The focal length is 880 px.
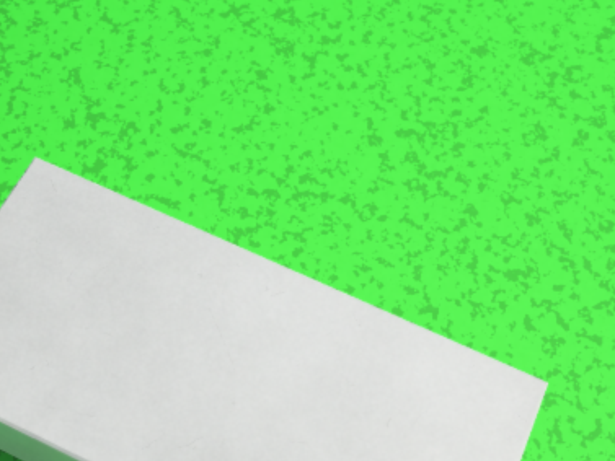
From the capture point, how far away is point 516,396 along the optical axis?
0.673ft

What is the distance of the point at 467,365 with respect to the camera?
0.208 m

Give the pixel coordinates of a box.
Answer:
(224, 399)

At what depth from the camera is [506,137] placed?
0.311 meters

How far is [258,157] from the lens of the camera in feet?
0.986

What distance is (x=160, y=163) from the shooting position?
29.7cm

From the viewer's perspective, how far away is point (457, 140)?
1.014 feet
